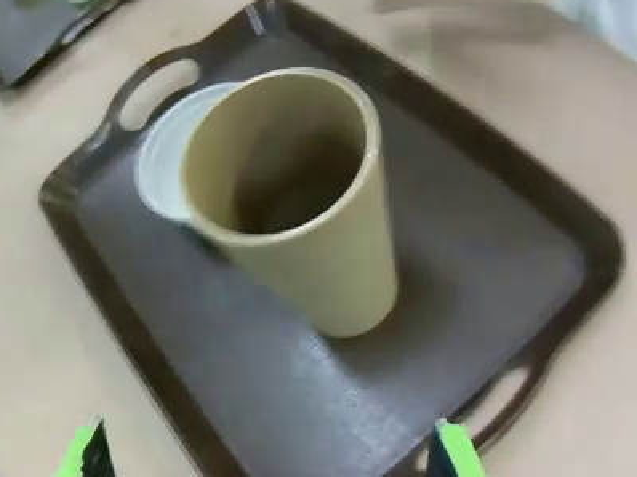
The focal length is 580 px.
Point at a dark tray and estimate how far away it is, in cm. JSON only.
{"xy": [306, 428], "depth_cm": 35.1}
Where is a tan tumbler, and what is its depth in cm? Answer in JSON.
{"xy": [284, 178], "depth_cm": 32.0}
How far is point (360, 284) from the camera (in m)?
0.29
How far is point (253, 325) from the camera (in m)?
0.39
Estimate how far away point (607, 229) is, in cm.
31.5
